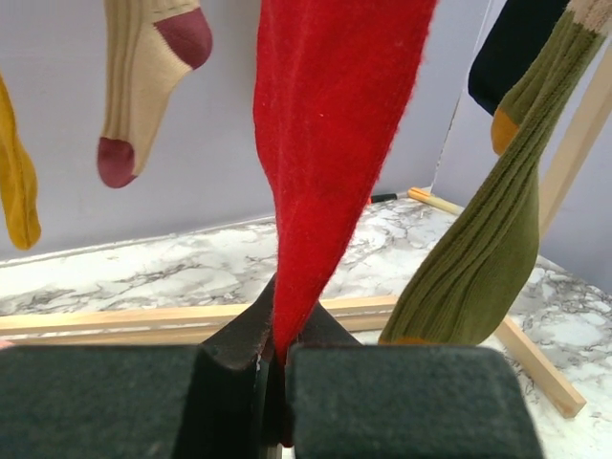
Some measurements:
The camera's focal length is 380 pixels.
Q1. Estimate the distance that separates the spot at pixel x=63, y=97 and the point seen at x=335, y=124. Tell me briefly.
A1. Somewhere around 0.451 m.

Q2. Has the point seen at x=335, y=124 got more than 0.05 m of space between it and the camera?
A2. yes

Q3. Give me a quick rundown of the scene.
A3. Several socks and a red piece of fabric hang in front of the camera, over a white marble-look surface with wooden bars on it. The lower end of the red fabric is between the dark gripper jaws at the bottom of the frame. A plain grey wall or panel stands behind.

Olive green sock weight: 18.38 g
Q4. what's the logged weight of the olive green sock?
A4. 18.38 g

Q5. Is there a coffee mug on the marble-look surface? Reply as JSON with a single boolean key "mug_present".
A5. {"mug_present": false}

